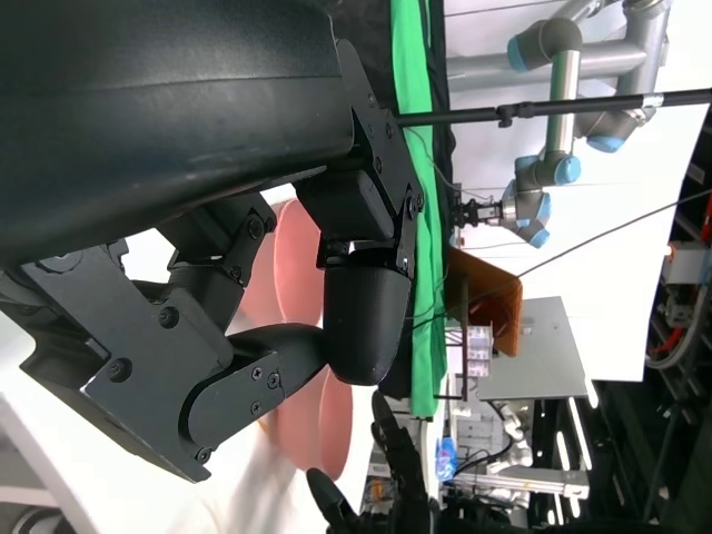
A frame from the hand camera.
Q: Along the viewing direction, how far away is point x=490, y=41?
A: Somewhere near 204.2 centimeters.
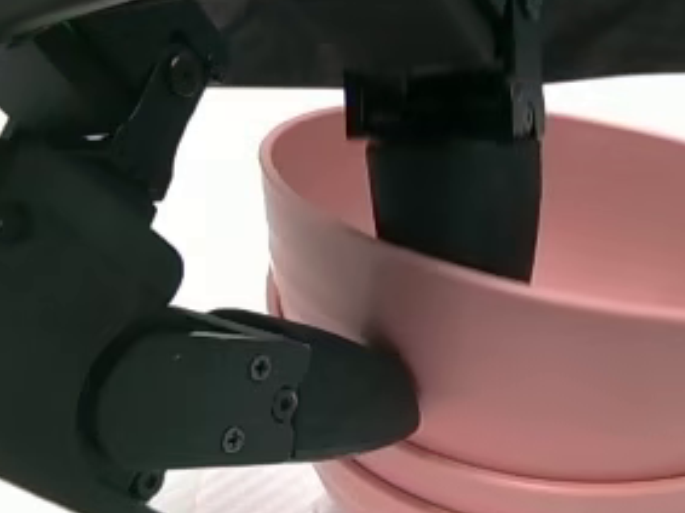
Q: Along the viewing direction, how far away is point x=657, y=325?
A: Somewhere near 13.1 centimeters.
